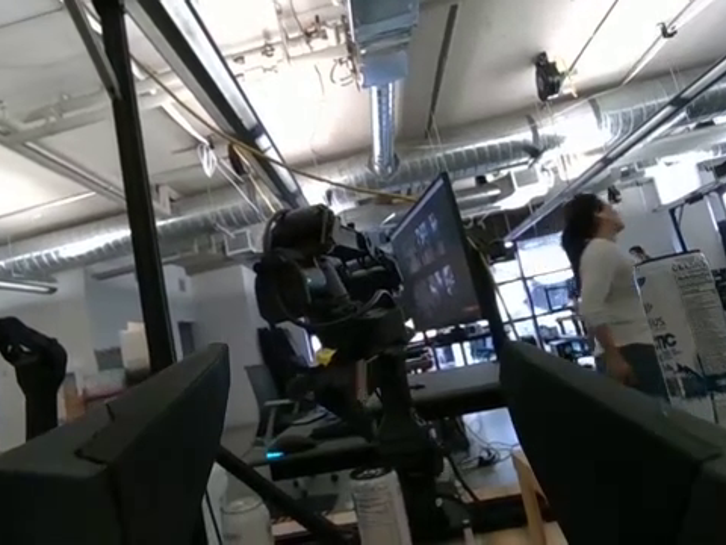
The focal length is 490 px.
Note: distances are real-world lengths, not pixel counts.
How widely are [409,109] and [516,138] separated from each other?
1.107m

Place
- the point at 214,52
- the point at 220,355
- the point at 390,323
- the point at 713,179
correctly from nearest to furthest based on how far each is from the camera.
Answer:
the point at 220,355
the point at 390,323
the point at 214,52
the point at 713,179

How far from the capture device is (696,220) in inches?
214.56

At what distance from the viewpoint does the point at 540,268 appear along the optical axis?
5773 millimetres

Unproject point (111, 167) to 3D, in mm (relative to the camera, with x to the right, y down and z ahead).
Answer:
(-2046, -854, 3827)

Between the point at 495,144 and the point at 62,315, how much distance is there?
4.755 m

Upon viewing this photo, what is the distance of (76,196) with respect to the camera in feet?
13.556

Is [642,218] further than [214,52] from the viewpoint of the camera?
Yes

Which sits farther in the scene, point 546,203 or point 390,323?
point 546,203

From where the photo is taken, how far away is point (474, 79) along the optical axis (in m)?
4.050

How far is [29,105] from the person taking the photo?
288.8 centimetres

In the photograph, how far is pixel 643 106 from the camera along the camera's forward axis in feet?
14.641

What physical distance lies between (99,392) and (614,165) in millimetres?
5066

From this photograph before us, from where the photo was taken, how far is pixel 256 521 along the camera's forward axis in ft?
2.057

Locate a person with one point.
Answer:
(602, 295)

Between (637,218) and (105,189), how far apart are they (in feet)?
17.858

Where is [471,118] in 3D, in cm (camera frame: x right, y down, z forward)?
(99.9, -143.5, 468.5)

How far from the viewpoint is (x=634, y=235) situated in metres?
5.612
